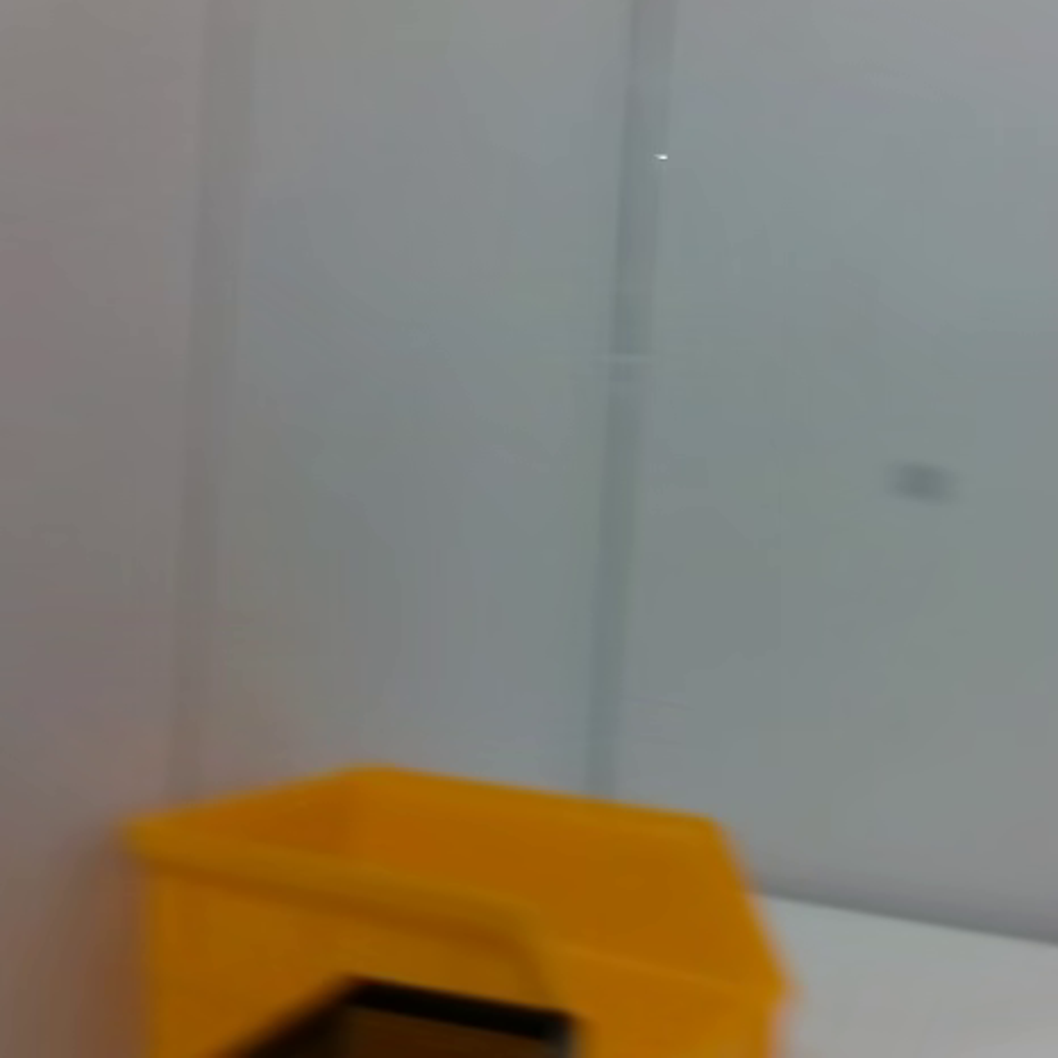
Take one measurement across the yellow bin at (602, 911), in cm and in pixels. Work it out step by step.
Real size ≈ 22.5 cm
Edges: (148, 912), (752, 912)
Apparent size = 752 − 148 = 604 px
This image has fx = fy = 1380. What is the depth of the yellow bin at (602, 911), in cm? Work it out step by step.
Distance = focal length × real size ÷ apparent size = 1380 × 22.5 ÷ 604 = 51.4 cm
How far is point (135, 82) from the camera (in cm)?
54.7
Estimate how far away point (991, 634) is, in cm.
80.8
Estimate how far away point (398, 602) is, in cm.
72.7
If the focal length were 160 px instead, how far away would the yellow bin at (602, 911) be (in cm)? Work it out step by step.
Distance = focal length × real size ÷ apparent size = 160 × 22.5 ÷ 604 = 6.0 cm
